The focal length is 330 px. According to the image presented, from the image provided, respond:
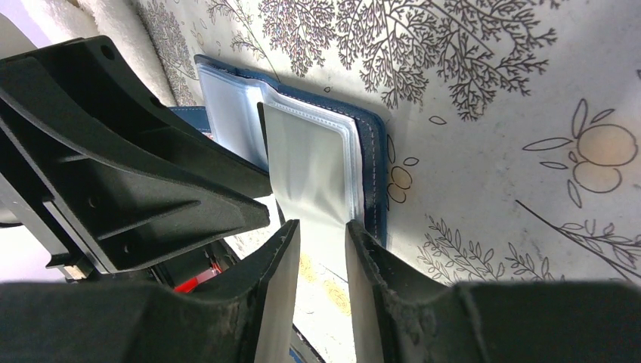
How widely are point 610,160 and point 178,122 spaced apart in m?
0.177

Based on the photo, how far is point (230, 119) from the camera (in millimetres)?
197

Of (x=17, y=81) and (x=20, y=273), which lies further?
(x=20, y=273)

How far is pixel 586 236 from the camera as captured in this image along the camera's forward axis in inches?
3.15

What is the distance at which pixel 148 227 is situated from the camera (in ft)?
0.549

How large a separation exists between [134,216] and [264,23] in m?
0.110

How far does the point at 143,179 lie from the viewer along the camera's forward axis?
0.152 metres

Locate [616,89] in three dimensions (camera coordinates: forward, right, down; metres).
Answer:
(0.064, 0.058, -0.019)

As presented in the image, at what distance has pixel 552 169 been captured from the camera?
79 millimetres

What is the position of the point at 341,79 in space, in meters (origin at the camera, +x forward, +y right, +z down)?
(0.123, 0.007, -0.040)

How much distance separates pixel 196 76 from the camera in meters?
0.238

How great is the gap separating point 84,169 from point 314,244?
0.119 meters

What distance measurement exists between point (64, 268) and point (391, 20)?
0.576 ft

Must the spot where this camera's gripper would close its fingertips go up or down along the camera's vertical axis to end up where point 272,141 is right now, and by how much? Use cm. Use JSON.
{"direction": "up", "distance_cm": 4.0}

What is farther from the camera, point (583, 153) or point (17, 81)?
point (17, 81)

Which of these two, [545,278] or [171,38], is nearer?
[545,278]

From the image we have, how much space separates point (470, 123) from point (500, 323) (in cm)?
7.2

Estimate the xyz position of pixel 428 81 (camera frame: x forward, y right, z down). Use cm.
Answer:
(9.5, 3.1, -3.0)

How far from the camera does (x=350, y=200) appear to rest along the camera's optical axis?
0.461ft

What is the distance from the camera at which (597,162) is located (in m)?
0.072

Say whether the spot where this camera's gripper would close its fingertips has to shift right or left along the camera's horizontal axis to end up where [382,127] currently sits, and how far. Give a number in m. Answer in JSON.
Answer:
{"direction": "right", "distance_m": 0.022}

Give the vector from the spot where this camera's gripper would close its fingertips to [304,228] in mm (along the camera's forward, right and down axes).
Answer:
(35, -10, 6)

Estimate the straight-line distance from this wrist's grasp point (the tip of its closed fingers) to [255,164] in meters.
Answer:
0.064

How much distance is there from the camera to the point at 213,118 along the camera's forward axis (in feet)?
0.700

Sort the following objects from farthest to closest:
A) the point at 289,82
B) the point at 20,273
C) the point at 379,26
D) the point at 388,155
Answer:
1. the point at 20,273
2. the point at 289,82
3. the point at 388,155
4. the point at 379,26

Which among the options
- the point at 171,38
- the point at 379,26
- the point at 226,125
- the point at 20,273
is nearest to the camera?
the point at 379,26

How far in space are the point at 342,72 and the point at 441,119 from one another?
1.68 inches
